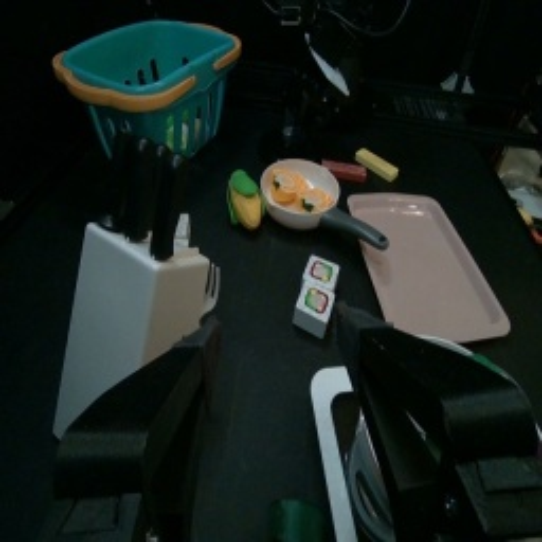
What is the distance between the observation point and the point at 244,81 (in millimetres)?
725

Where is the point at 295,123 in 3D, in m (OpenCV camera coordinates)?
(0.042, -0.201, 0.594)

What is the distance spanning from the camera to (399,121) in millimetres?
701

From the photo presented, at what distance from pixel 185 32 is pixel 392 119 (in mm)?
437

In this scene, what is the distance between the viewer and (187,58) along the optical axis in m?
0.61

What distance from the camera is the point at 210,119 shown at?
0.57m

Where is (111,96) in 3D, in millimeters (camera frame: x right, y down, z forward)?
(-201, -166, 411)

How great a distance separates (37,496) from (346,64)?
0.52 m

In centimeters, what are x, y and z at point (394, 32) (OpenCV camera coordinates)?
(27.0, -39.7, 72.3)

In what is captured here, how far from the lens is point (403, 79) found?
0.78m

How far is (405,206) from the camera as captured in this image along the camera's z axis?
53.8 cm

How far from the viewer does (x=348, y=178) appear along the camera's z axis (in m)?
0.57

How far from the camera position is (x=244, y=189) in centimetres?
46.2

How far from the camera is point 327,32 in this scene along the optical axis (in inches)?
17.99
